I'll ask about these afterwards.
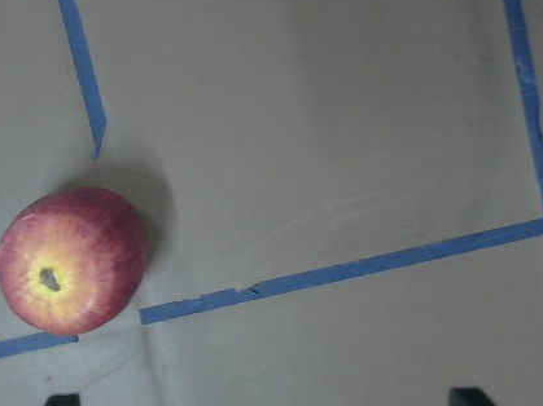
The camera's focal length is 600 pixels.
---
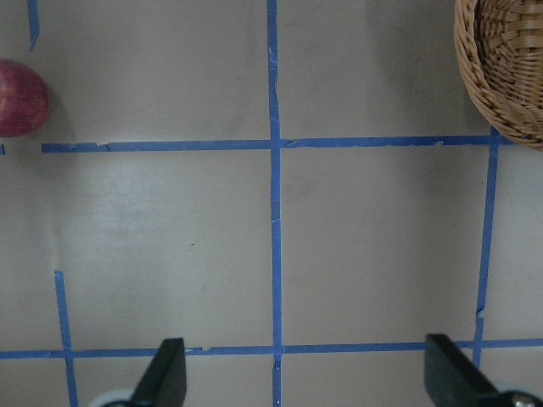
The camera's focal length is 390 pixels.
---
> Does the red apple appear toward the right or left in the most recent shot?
left
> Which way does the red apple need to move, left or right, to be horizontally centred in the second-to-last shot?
right
